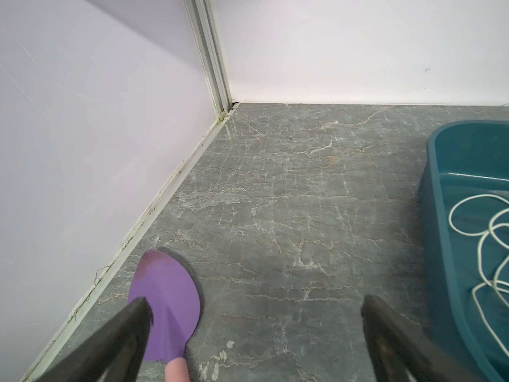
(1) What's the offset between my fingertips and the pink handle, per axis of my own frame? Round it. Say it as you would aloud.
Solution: left by six centimetres, down by eleven centimetres, forward by three centimetres
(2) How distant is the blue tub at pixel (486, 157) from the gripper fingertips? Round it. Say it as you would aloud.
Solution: thirty centimetres
